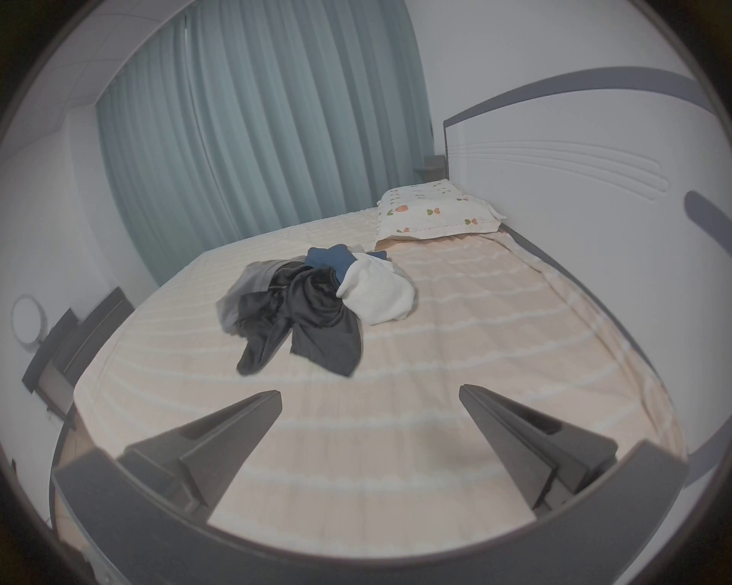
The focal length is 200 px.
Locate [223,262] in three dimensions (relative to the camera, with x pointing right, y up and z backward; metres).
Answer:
(-0.790, 0.170, -0.952)

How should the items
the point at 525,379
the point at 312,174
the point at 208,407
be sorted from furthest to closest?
the point at 312,174 → the point at 208,407 → the point at 525,379

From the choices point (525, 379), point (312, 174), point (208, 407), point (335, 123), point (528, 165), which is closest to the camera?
point (525, 379)

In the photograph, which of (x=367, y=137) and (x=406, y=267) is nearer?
(x=406, y=267)

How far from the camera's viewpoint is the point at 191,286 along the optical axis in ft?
2.605

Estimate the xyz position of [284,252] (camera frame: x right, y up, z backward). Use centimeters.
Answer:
(-35.8, 18.0, -82.9)

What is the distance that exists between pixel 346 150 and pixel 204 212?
1.348 metres

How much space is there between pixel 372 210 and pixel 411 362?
101.1cm

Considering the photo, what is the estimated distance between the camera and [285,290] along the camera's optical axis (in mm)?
453

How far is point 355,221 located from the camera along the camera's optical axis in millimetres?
976

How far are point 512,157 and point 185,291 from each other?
140.9cm

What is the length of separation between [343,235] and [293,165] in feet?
2.968

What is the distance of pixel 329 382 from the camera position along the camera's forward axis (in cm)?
29.4

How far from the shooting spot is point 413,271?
490 millimetres

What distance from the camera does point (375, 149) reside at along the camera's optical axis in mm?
1224

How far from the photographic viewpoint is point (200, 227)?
145.7 cm

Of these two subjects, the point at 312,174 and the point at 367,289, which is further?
the point at 312,174

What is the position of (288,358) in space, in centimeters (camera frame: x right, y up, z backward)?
(-14.5, -12.5, -35.0)

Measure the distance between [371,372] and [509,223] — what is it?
618 mm

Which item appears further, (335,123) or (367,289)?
(335,123)

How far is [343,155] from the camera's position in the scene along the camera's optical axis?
1.221 meters

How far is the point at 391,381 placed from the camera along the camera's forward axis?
0.275 metres

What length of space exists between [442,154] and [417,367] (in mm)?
1357
